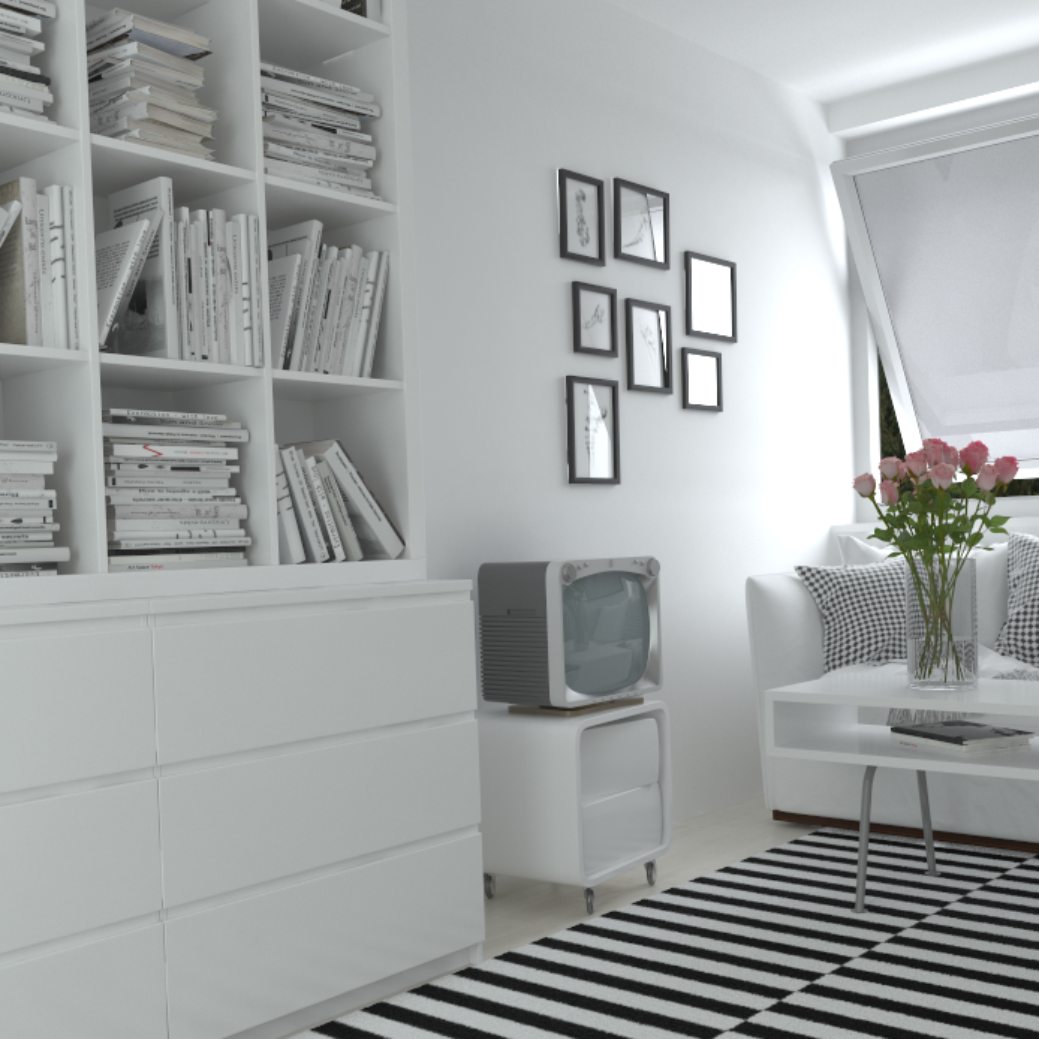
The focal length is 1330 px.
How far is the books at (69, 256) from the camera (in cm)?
235.1
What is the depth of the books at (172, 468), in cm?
253.0
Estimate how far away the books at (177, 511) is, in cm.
255.3
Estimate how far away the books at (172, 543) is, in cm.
252.7
